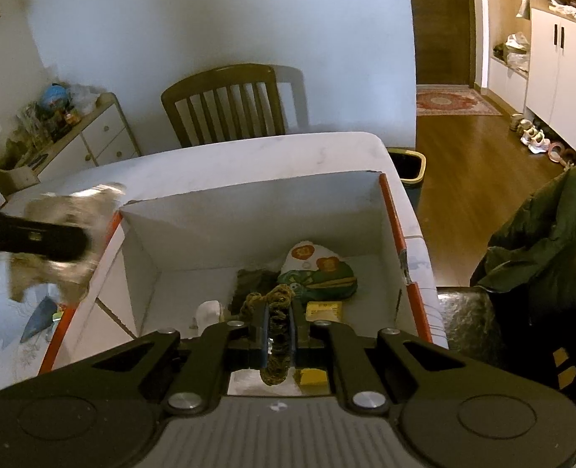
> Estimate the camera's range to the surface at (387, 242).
~0.266 m.
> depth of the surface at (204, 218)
~0.313 m.
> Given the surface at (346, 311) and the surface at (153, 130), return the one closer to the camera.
The surface at (346, 311).
